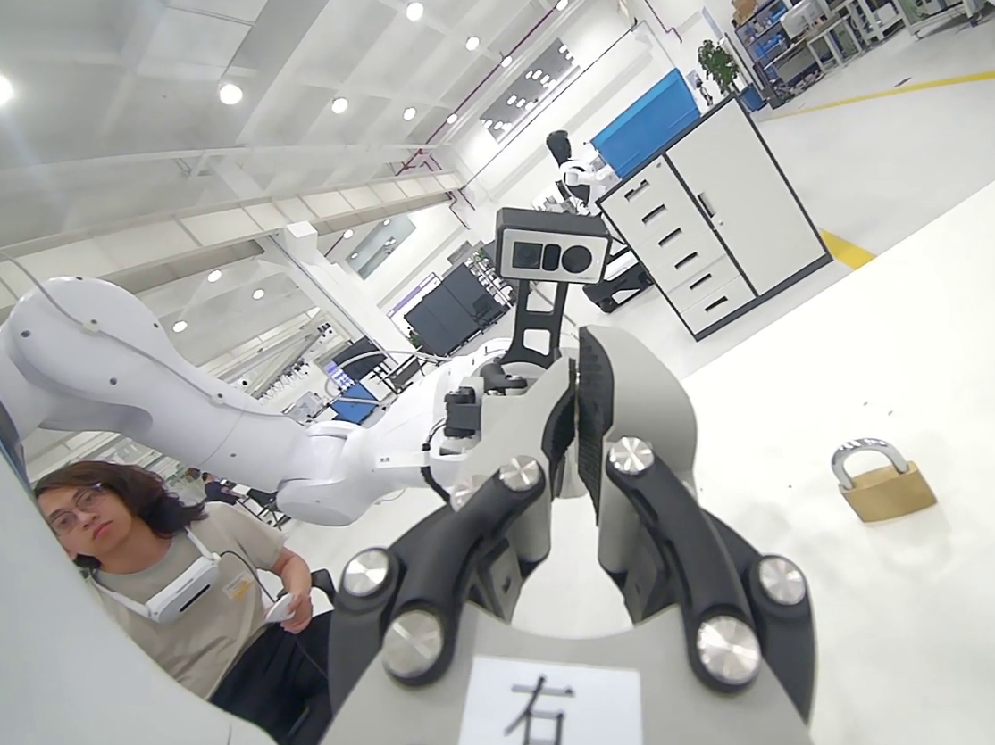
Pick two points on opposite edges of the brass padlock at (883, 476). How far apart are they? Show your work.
Actual span: about 4.2 cm
Edges: (845, 500), (910, 461)
Span in the image = sqrt((910 - 845)^2 + (500 - 461)^2) = 76 px
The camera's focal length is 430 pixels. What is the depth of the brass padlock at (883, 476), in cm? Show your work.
Depth = focal length * actual span / span in the image = 430 * 4.2 / 76 = 23.8 cm
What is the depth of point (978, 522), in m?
0.21
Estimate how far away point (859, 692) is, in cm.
19.0
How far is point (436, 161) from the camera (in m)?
5.83
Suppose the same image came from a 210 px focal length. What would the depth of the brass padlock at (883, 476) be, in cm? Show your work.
Depth = focal length * actual span / span in the image = 210 * 4.2 / 76 = 11.6 cm
